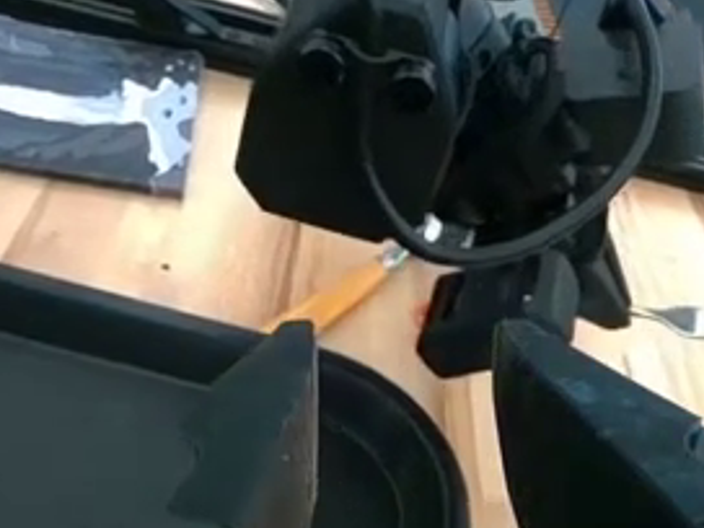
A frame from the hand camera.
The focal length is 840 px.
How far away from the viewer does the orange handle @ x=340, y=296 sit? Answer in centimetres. 42.7 centimeters
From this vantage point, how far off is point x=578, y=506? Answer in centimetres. 8.1 centimeters
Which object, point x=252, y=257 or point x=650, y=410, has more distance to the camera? point x=252, y=257
